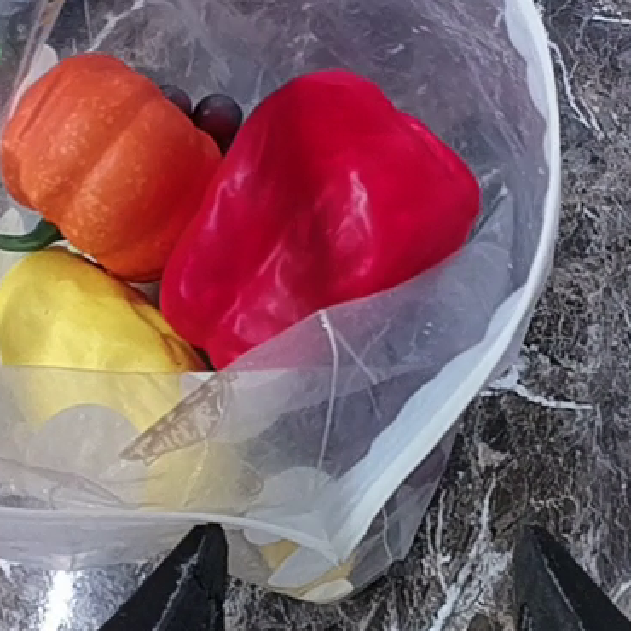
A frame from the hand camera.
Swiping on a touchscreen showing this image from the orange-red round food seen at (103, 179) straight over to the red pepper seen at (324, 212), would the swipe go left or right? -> right
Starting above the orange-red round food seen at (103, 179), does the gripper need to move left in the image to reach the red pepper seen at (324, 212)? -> no
